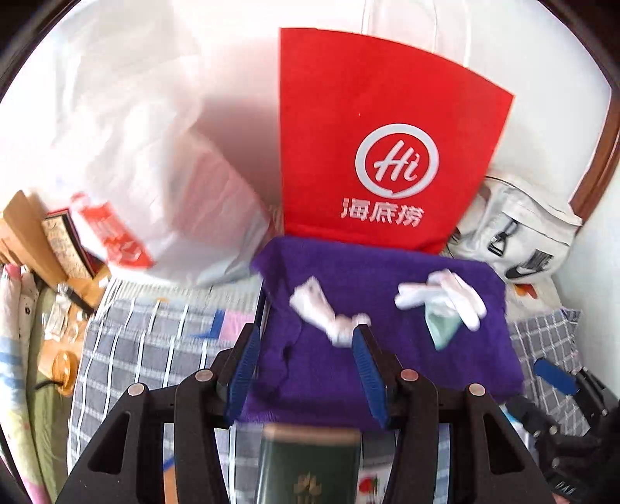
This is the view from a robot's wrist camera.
### What's nearer the camera in this picture, the dark green booklet @ (310,465) or the green cuff @ (443,326)?
The dark green booklet

### what is the distance from camera to the red paper bag @ (380,147) minus the distance to the white plastic bag @ (155,174)
Answer in millimeters. No need to be exact.
Around 59 millimetres

### Could you check if the purple towel @ (323,381) is closer to the camera than 500 millimetres? Yes or no?
Yes

### What's the range from the camera to pixel (393,201) in millimeters? No need to be exact.
Around 240 millimetres

### Work out how far the small crumpled white cloth @ (321,310) is from the camera's viewpoint. Answer in millimeters. No need to be exact.
Around 257 millimetres

### Give me the depth of pixel (156,398). Answer in millimeters. No need to be exact.
Around 64 millimetres

### How do pixel (405,218) and pixel (160,393) compare, which is closer to the camera?
Pixel (160,393)

### From where this photo was taken, how far away is pixel (506,266) in millimeters? No need to be exact.
Around 284 millimetres

